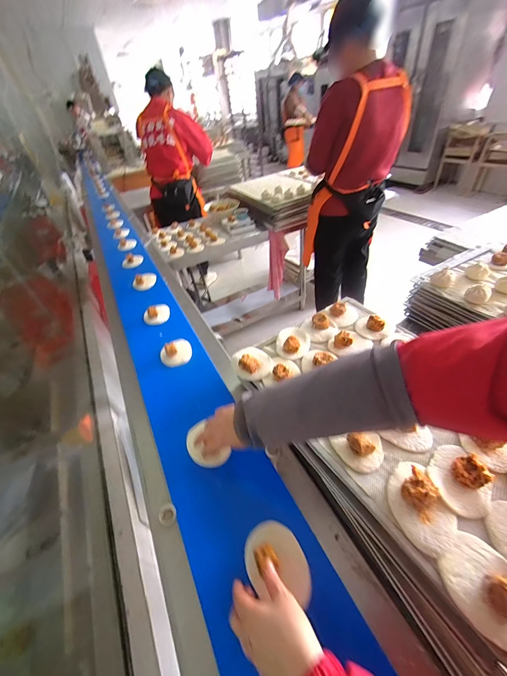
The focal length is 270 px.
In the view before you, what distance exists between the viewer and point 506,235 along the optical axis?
1.108 m

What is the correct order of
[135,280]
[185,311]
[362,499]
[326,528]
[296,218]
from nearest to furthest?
[362,499] < [326,528] < [185,311] < [135,280] < [296,218]

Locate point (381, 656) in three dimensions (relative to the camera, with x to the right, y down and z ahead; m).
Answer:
(0.165, 0.412, 0.354)

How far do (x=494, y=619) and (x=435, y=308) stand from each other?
2.285 feet

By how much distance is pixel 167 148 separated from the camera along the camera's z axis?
5.811 ft

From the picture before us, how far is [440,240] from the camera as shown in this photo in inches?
44.24

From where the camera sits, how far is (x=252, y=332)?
2.031 m

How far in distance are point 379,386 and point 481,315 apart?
59.5 cm

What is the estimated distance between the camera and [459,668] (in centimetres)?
33.3

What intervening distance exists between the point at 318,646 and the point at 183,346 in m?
0.664

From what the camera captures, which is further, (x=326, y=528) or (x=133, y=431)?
(x=133, y=431)

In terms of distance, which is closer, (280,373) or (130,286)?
(280,373)

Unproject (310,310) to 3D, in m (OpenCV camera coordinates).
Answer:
(0.455, -0.222, 2.177)

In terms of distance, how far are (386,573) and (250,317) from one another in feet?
5.826

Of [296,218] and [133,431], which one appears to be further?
[296,218]

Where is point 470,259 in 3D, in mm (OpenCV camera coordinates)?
(683, -246, 860)

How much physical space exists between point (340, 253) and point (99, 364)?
1.513 m

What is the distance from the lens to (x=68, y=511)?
0.909 metres

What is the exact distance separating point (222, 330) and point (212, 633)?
165.9 cm

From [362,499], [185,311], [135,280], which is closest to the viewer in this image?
[362,499]

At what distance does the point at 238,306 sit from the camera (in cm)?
213.2

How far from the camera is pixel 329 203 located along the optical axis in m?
1.374

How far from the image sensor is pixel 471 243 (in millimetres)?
1144
